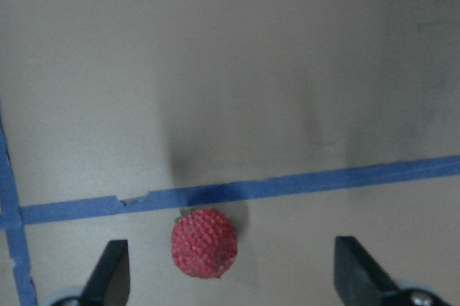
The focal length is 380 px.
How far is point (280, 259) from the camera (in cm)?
19.1
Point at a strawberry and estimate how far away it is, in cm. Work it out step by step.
Pixel: (204, 245)
Edge pixels: (204, 208), (204, 277)
Span in pixels = 277 - 208 = 69 px
True span ≈ 3.0 cm
Depth = focal length * true span / span in pixels = 380 * 3.0 / 69 = 16.5 cm
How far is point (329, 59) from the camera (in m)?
0.178
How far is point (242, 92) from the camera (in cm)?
18.1
